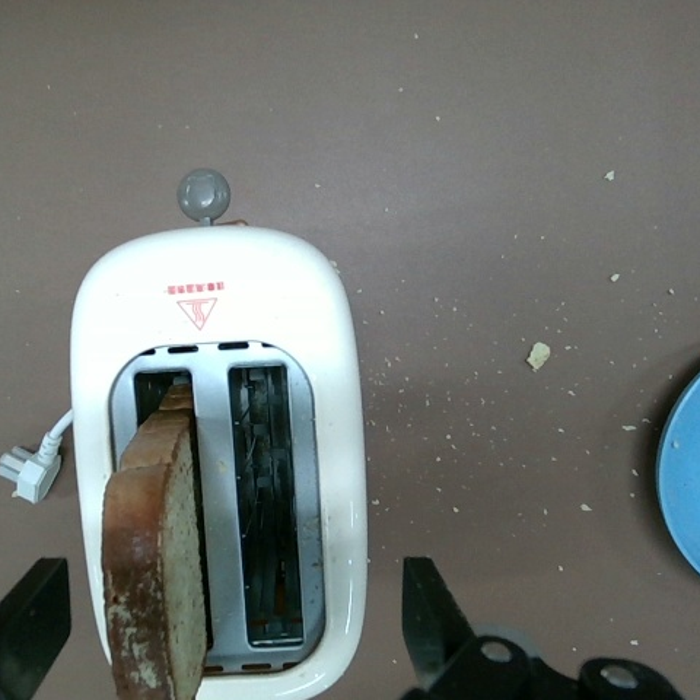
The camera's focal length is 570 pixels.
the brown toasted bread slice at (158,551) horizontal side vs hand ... left
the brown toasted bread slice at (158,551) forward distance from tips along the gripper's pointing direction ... 1.3 cm
